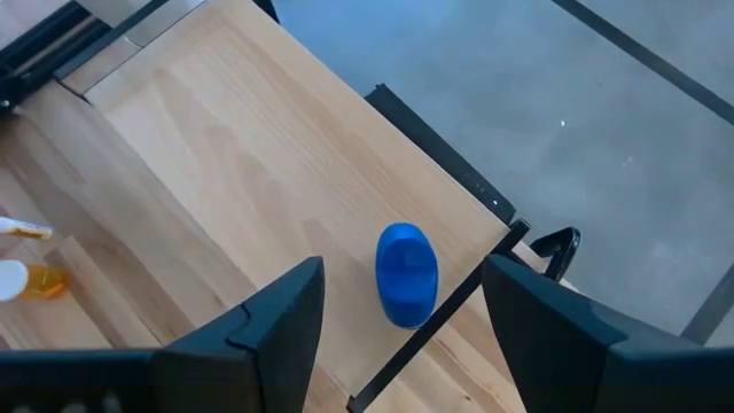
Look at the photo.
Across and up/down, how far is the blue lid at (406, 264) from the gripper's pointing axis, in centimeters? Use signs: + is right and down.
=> 1.0, 6.2
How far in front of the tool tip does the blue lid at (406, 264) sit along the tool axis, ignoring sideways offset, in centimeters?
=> 11.4
